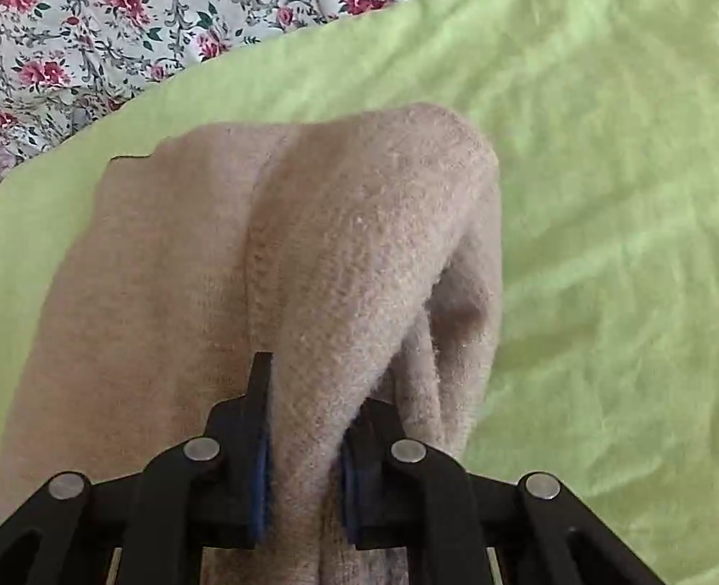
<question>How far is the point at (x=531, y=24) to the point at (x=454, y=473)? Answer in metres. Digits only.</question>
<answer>0.232</answer>
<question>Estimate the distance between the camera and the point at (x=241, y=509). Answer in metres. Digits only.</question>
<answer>0.069</answer>
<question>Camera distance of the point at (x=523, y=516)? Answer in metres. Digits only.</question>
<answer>0.070</answer>
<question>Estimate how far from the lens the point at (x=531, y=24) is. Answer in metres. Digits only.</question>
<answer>0.200</answer>
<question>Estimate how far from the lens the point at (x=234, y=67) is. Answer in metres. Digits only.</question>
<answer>0.300</answer>
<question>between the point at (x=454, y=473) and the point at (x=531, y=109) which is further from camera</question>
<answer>point at (x=531, y=109)</answer>
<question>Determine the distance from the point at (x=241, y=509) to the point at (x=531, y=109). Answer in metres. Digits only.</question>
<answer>0.186</answer>
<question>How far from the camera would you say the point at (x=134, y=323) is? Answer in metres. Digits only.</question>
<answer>0.167</answer>
